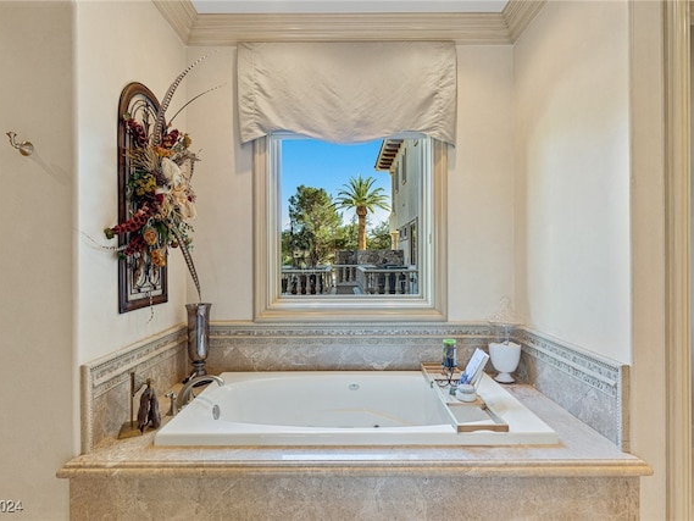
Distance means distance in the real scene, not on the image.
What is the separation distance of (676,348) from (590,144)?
33.3 inches

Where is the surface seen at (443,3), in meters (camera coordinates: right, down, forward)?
(0.53, -1.42, 2.14)

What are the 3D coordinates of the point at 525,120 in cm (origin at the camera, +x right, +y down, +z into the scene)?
(99, -78, 216)

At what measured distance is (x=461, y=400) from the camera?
177 centimetres

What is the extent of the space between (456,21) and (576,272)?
1580 mm

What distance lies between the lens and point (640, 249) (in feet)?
4.61

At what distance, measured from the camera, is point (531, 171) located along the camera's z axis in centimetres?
210

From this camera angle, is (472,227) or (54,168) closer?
(54,168)

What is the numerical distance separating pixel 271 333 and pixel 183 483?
103cm

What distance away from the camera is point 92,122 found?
1441 millimetres

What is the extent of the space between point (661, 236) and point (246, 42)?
226 centimetres

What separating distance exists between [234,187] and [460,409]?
1708mm

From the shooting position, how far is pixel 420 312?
2342mm

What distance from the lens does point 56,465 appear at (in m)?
1.35

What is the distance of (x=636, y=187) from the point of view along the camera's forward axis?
1414 mm

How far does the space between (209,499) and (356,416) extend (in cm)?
98

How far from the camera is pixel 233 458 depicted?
136cm

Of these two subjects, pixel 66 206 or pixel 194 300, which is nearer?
pixel 66 206

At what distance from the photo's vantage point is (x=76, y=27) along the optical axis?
137cm

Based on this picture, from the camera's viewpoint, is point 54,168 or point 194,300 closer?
point 54,168

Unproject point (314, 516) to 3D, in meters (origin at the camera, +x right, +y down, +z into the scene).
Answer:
(-0.11, 0.88, 1.33)
